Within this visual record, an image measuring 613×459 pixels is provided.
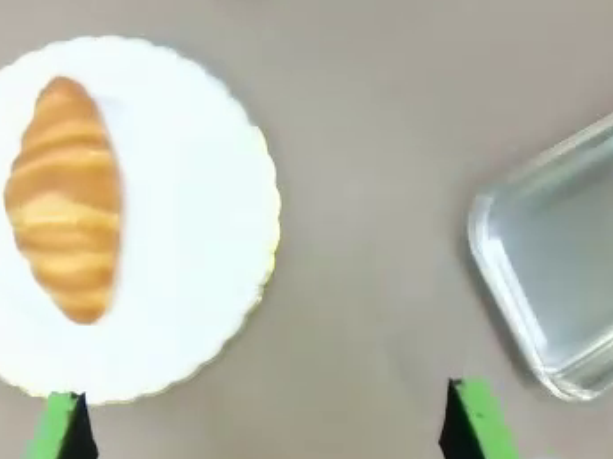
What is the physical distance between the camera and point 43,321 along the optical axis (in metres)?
0.362

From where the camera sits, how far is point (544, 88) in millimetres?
393

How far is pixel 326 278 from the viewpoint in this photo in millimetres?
376

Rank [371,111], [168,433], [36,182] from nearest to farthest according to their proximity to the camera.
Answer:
[36,182], [168,433], [371,111]

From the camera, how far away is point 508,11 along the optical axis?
15.67 inches

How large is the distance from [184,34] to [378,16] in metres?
0.125

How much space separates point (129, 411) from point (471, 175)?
0.826 ft

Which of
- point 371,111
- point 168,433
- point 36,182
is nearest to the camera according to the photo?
point 36,182

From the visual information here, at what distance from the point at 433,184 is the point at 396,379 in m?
0.119

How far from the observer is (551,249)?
1.255ft

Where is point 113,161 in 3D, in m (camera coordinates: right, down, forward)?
(-0.111, -0.040, 0.356)

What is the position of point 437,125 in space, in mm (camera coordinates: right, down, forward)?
(81, -64, 388)

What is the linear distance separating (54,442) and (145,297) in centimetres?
25.8

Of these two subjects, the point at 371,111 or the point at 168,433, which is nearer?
the point at 168,433

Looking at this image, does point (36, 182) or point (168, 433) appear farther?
point (168, 433)

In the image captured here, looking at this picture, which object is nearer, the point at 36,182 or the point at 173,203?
the point at 36,182

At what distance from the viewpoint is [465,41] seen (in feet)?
1.295

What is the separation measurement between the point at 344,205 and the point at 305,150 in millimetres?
41

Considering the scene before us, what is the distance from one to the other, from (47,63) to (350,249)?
22.2cm

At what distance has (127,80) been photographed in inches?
14.85

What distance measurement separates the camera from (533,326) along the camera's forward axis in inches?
14.85

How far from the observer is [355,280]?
377mm

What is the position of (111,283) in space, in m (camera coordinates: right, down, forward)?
(-0.111, 0.031, 0.354)
